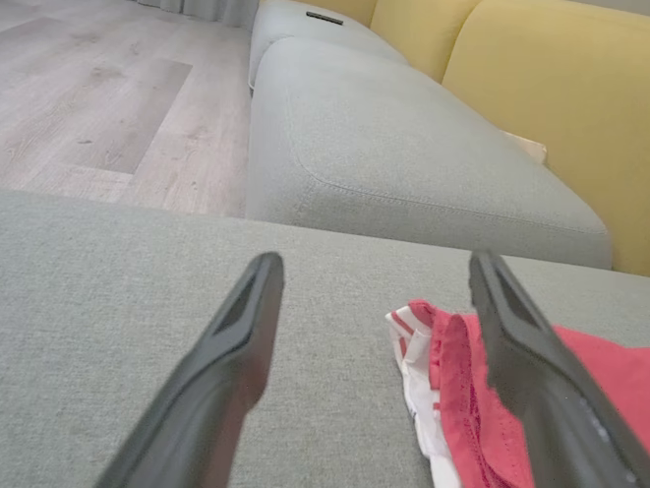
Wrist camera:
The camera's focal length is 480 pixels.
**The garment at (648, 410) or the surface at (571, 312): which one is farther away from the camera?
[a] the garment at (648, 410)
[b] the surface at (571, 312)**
[b] the surface at (571, 312)

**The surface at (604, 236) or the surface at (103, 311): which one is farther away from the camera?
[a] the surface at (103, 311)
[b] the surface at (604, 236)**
[b] the surface at (604, 236)

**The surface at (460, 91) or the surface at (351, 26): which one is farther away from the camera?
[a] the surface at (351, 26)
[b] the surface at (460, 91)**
[a] the surface at (351, 26)

